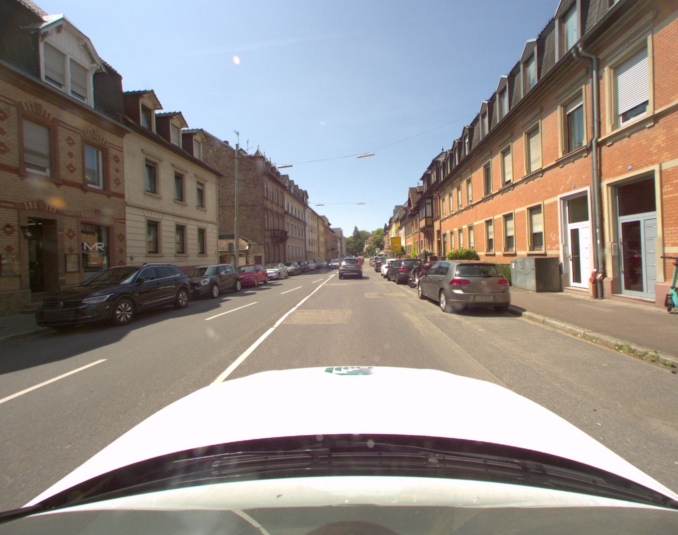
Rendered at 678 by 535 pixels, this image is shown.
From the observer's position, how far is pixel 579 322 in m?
6.30

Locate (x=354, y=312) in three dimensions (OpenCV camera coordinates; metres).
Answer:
(0.45, 1.28, 8.69)

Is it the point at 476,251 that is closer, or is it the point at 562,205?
the point at 562,205

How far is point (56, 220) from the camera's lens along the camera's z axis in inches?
435

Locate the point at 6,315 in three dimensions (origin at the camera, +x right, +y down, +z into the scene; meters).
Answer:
(-10.38, 1.46, 9.52)

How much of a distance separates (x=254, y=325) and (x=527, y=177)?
12.4m

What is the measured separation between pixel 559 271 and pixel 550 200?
8.85ft

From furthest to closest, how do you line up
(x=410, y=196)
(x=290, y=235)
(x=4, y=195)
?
1. (x=290, y=235)
2. (x=410, y=196)
3. (x=4, y=195)

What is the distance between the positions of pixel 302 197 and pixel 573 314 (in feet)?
166

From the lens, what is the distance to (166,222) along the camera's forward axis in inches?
677

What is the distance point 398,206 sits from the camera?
7811 centimetres

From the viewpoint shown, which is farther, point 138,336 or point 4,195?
point 4,195

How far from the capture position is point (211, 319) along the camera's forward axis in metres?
8.80

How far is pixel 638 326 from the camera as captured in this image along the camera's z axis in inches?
225

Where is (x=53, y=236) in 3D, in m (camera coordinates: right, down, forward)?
(-10.62, -1.16, 11.15)

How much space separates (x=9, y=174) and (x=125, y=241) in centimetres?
494

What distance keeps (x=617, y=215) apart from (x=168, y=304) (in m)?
14.0

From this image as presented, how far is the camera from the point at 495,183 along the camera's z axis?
15.8 metres

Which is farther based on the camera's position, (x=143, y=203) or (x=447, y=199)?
(x=447, y=199)

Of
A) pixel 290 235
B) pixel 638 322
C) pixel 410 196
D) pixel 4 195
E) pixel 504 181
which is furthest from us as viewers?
pixel 290 235

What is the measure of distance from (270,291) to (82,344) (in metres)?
10.1

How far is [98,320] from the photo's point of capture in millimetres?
7390

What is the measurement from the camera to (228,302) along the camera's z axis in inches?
500
